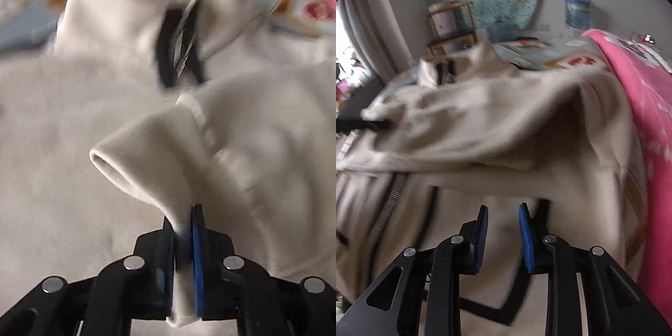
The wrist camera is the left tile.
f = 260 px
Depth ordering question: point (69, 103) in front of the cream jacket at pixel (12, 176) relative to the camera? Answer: no
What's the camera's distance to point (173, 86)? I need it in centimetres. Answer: 19.1cm
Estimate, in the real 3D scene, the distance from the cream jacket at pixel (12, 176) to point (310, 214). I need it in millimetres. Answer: 190mm
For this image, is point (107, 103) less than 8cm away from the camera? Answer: no
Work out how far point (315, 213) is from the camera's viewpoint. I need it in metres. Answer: 0.159m
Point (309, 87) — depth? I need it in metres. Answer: 0.196m
